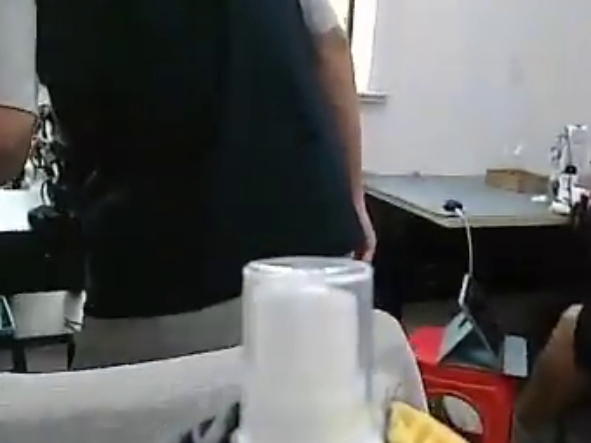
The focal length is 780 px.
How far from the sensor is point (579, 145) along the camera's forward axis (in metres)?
2.174

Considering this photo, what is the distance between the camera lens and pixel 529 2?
2683 mm

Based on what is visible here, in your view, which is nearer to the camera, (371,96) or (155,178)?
(155,178)

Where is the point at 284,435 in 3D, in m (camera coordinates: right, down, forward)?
(-0.002, 0.030, 0.109)

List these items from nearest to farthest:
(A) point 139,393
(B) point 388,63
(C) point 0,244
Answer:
(A) point 139,393 → (C) point 0,244 → (B) point 388,63

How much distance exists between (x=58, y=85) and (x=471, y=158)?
7.131ft

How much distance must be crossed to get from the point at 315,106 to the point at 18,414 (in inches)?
18.87

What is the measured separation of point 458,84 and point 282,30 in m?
1.997

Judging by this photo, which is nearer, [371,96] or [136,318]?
[136,318]

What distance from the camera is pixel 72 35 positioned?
27.99 inches

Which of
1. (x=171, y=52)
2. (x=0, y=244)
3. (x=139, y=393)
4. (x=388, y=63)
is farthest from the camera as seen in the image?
(x=388, y=63)

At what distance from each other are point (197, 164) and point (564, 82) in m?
2.301

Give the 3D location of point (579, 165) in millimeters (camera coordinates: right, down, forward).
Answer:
(785, -154, 2151)

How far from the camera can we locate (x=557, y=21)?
2.726m

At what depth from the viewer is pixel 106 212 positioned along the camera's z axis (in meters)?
0.794

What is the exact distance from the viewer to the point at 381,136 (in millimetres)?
2638

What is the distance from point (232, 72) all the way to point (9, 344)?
58.6 centimetres

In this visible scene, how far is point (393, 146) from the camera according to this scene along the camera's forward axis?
266.0 cm

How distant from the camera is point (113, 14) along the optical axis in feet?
2.316

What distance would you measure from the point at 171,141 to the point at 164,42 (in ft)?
0.302

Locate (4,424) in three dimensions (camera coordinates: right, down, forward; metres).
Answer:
(-0.162, 0.114, 0.441)

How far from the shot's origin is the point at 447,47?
2637mm
